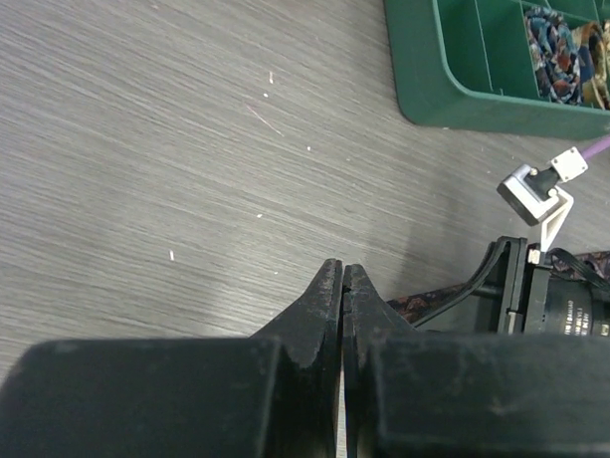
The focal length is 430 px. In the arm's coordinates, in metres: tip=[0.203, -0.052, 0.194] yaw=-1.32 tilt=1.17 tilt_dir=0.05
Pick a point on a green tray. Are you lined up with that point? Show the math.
Green tray: pixel (440, 74)
Where the gripper would land, going straight down: (233, 304)
Error right in the image ≈ 0.132 m
Error up in the image ≈ 0.178 m
Image right, in the arm's axes = (cos(yaw), sin(yaw)) = (cos(-1.32), sin(-1.32)) = (0.248, -0.969)
Image up, in the arm's axes = (-sin(yaw), cos(yaw)) = (0.969, 0.248)
Move = error right × image right + error up × image up = 0.132 × (0.248, -0.969) + 0.178 × (0.969, 0.248) = (0.205, -0.084) m
New position = tip + move = (0.203, -0.052) + (0.205, -0.084) = (0.408, -0.136) m
Length of the move = √(0.205² + (-0.084)²) = 0.222 m
Lined up (within 0.02 m)? 0.222 ≥ 0.02, so no
